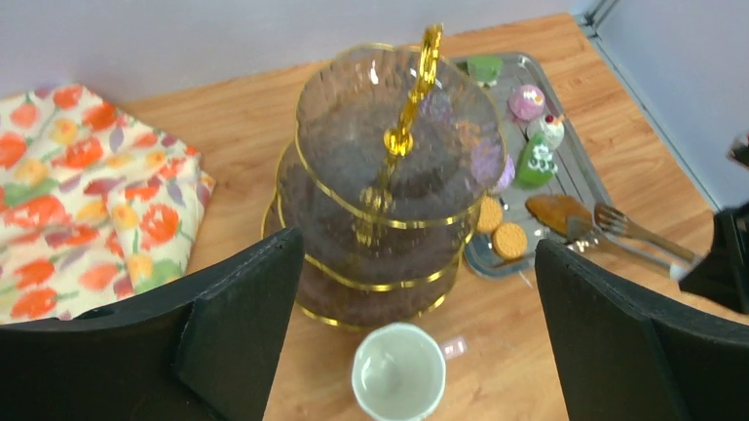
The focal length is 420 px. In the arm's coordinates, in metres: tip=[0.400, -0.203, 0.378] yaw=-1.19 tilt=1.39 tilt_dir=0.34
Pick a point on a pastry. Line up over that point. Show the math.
Pastry: at (508, 241)
Spot straight below the gripper: (356, 349)
Error right in the picture ≈ 0.194 m
Error up in the picture ≈ 0.159 m
Picture right, in the arm's axes = (cos(yaw), sin(yaw)) = (cos(-1.19), sin(-1.19)) = (0.372, -0.928)
Picture up, in the arm's axes = (-sin(yaw), cos(yaw)) = (0.928, 0.372)
Move = error right · picture right + error up · picture up = 0.194 · (0.372, -0.928) + 0.159 · (0.928, 0.372) = (0.220, -0.121) m
Target = tip + move = (0.400, -0.203) + (0.220, -0.121) = (0.620, -0.324) m
Length of the move = √(0.220² + (-0.121)²) = 0.251 m
Lined up to begin with (within 0.02 m)? 0.251 ≥ 0.02, so no
